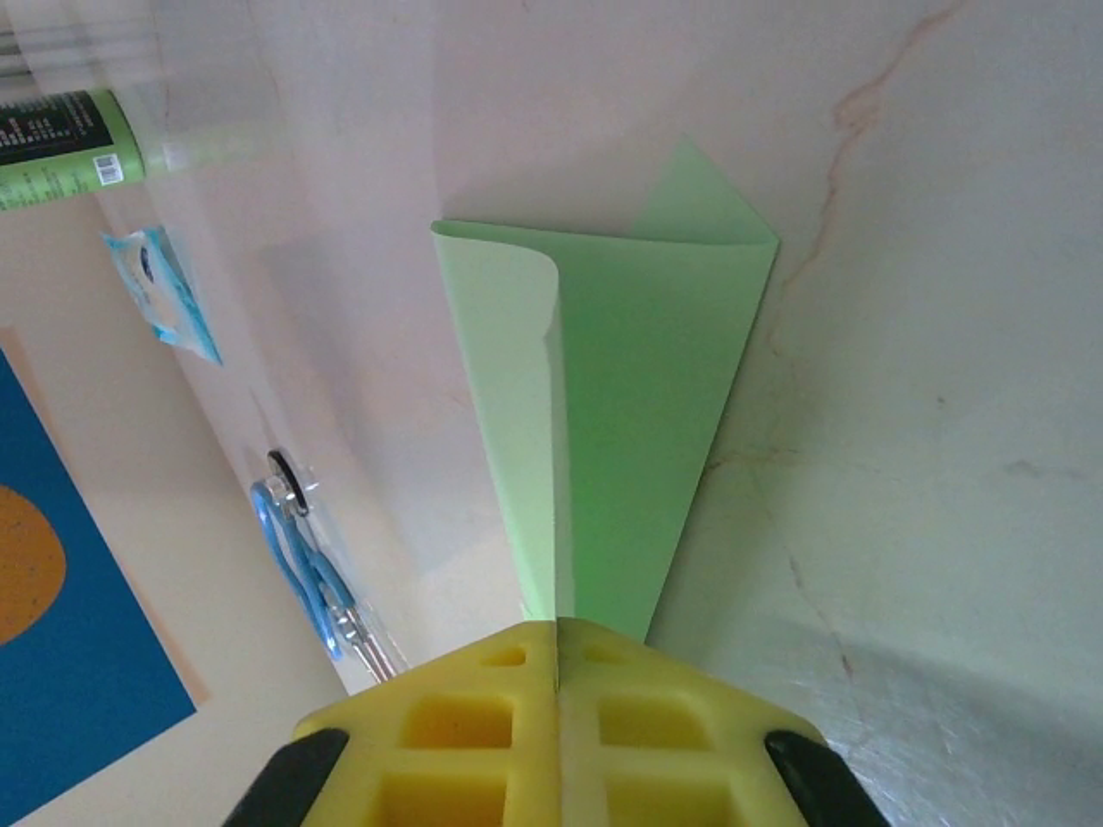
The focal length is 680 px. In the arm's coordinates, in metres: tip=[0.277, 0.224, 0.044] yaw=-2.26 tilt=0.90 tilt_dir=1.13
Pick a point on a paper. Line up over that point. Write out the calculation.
Paper: pixel (604, 343)
Where the gripper would land: (717, 539)
Gap right in the picture: about -0.023 m
Gap up in the picture: about 0.029 m
Picture right, in the arm's axes = (cos(yaw), sin(yaw)) = (cos(-2.26), sin(-2.26)) = (-0.636, -0.772)
Picture up, in the arm's axes = (-sin(yaw), cos(yaw)) = (0.772, -0.636)
Move = gap right * picture right + gap up * picture up = -0.023 * (-0.636, -0.772) + 0.029 * (0.772, -0.636) = (0.037, -0.001) m
New position = tip + move = (0.277, 0.224) + (0.037, -0.001) = (0.314, 0.223) m
Distance to move = sqrt(0.037^2 + (-0.001)^2) = 0.037 m
Lined up already (within 0.02 m)? 0.037 >= 0.02, so no
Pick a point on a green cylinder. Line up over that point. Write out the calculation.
Green cylinder: pixel (66, 145)
Where the gripper would land: (717, 539)
Gap right in the picture: about -0.396 m
Gap up in the picture: about -0.019 m (as if seen from straight overhead; perspective puts the point's pixel above the landing spot)
Picture right, in the arm's axes = (cos(yaw), sin(yaw)) = (cos(-2.26), sin(-2.26)) = (-0.636, -0.772)
Picture up, in the arm's axes = (-sin(yaw), cos(yaw)) = (0.772, -0.636)
Move = gap right * picture right + gap up * picture up = -0.396 * (-0.636, -0.772) + (-0.019) * (0.772, -0.636) = (0.237, 0.318) m
New position = tip + move = (0.277, 0.224) + (0.237, 0.318) = (0.514, 0.542) m
Distance to move = sqrt(0.237^2 + 0.318^2) = 0.397 m
Lined up already (within 0.02 m)? 0.397 >= 0.02, so no
